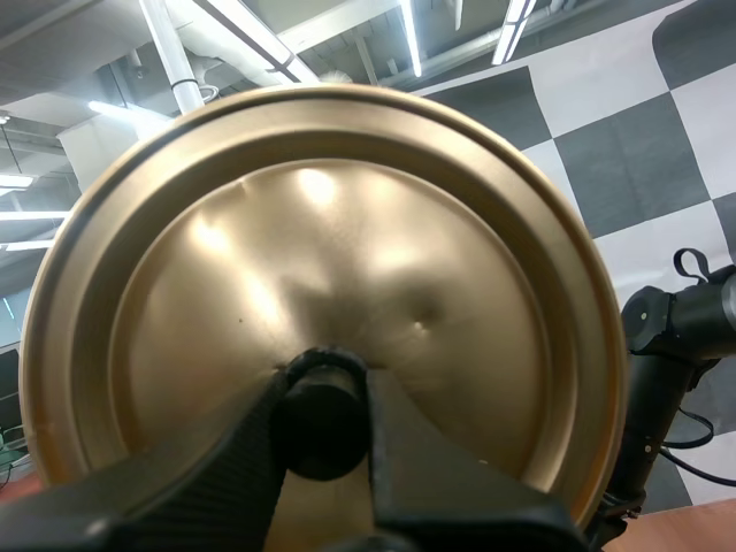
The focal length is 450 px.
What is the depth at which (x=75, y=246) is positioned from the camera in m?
0.140

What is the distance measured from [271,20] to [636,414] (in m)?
4.189

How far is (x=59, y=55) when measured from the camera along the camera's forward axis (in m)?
2.592

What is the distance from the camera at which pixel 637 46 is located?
1.961ft

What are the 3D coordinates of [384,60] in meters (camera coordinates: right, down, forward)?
(0.093, -2.343, 4.854)

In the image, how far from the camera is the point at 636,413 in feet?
1.189

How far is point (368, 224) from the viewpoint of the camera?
147 mm

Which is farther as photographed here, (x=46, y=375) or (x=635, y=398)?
(x=635, y=398)

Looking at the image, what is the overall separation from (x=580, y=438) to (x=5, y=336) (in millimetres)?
6194

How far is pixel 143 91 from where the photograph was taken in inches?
150.53

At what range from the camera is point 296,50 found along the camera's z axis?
3971 millimetres

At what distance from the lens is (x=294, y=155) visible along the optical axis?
0.487ft

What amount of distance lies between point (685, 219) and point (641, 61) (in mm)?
222

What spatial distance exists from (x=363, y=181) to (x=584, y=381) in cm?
9.6

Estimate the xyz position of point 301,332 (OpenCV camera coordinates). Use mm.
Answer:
(-24, 19, 145)

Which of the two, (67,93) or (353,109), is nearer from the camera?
(353,109)

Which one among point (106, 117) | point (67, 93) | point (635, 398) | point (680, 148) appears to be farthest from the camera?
point (106, 117)
